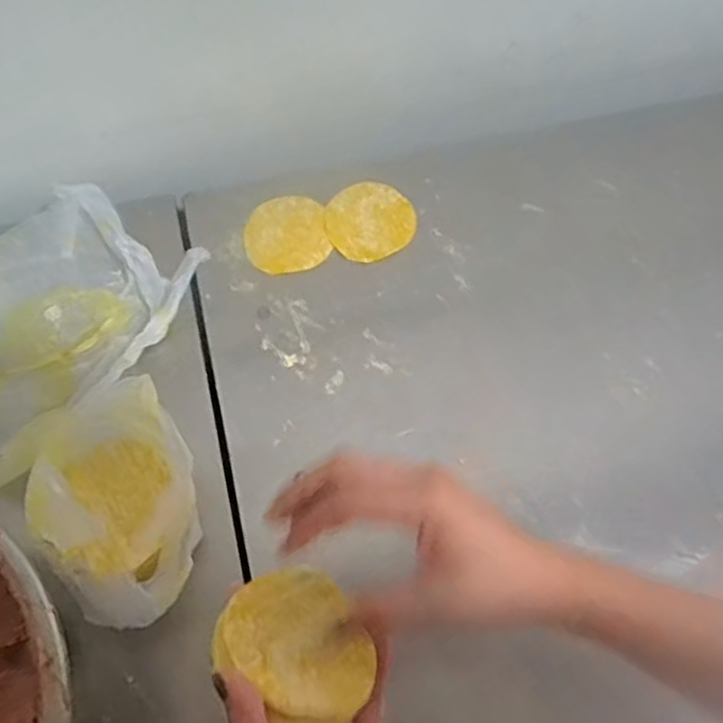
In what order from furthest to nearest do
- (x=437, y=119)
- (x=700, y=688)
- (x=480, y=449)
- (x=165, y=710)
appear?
1. (x=437, y=119)
2. (x=480, y=449)
3. (x=165, y=710)
4. (x=700, y=688)

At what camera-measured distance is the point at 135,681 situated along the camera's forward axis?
468mm

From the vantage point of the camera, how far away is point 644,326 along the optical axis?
591 millimetres

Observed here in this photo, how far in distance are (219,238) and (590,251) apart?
325mm

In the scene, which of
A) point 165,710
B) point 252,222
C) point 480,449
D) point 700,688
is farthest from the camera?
point 252,222

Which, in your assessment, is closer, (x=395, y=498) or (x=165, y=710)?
(x=395, y=498)

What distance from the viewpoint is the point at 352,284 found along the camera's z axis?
605mm

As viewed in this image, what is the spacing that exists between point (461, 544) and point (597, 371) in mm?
305

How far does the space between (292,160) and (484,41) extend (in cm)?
22.0

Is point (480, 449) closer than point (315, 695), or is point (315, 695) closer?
point (315, 695)

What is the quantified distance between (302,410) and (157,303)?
0.15 meters

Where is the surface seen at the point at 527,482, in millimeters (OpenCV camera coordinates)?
(124, 91, 534)

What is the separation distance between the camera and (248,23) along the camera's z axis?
2.210ft

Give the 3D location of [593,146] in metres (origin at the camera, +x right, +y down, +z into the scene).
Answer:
(0.213, -0.197, 0.650)

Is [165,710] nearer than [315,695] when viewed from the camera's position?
No

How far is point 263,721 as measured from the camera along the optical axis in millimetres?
317

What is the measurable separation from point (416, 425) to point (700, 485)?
0.706 ft

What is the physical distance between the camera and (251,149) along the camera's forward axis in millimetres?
725

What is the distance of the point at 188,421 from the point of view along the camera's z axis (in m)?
0.55

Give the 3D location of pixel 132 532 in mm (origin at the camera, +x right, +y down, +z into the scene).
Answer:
(-149, 111, 457)

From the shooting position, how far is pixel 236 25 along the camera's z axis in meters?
0.67

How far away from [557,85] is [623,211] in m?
0.13

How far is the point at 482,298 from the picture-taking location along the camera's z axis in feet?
1.98
